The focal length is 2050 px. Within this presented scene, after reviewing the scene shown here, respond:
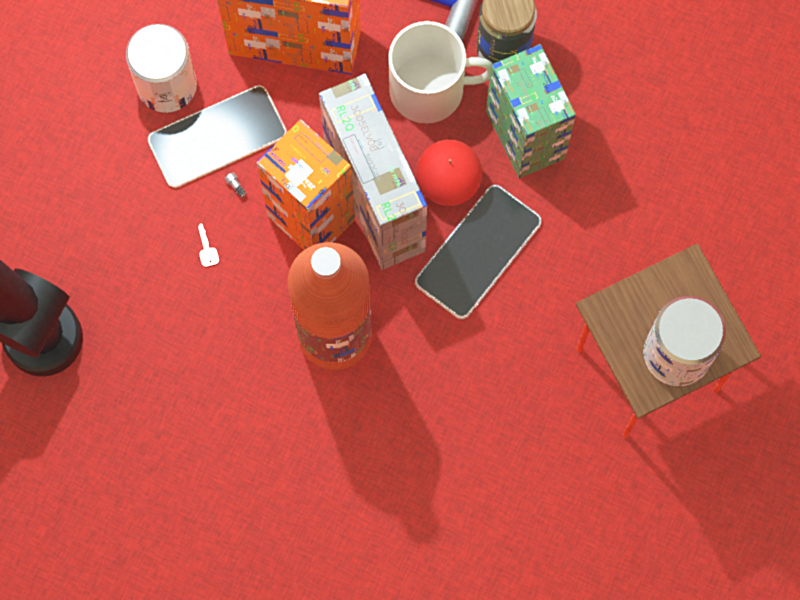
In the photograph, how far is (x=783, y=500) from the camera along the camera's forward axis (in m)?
2.38

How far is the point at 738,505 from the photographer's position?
2.38m

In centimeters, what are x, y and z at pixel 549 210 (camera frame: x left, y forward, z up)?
(-18.1, 247.5, 10.8)

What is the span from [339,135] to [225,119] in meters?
0.24

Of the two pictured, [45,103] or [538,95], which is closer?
[538,95]

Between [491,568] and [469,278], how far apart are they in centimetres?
34.6

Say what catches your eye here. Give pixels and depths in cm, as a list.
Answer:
- can (161, 67): 240.5 cm

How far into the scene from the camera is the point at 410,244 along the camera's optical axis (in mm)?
2404

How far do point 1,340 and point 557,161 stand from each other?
0.70 meters

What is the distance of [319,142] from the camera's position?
2281 millimetres

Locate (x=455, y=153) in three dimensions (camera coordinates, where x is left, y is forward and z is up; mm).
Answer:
(-66, 2419, 173)

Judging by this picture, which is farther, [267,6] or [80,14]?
[80,14]

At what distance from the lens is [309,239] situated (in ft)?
7.82

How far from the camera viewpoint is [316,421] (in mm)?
2408

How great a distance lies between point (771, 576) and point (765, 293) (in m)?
0.34

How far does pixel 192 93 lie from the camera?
2.50m

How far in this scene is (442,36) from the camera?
2.45m

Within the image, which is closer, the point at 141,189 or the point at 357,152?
the point at 357,152
